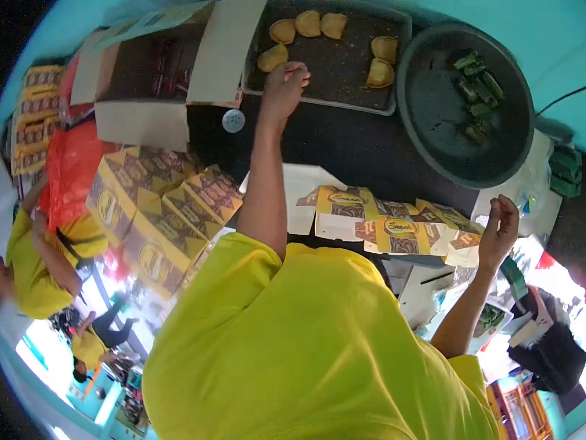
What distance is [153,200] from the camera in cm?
33.5

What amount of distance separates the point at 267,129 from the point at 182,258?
227 millimetres

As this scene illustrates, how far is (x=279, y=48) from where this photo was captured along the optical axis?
43.1 cm

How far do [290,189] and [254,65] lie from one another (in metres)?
0.398

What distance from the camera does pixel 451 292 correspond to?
608mm

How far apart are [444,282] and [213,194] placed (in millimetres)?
809

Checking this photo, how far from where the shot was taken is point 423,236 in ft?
1.388

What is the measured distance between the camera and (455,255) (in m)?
0.517

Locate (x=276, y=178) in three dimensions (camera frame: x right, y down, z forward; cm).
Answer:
(-2.6, -6.2, 33.8)

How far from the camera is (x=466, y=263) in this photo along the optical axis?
0.537m

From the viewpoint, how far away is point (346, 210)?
0.400 m

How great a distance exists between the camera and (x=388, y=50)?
378 millimetres

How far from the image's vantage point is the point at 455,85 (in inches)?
15.12

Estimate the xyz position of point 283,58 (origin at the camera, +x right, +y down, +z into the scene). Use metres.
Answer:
(-0.037, -0.384, 0.440)

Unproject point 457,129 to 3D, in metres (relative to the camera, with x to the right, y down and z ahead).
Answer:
(0.414, -0.239, 0.433)

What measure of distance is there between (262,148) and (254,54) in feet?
1.075
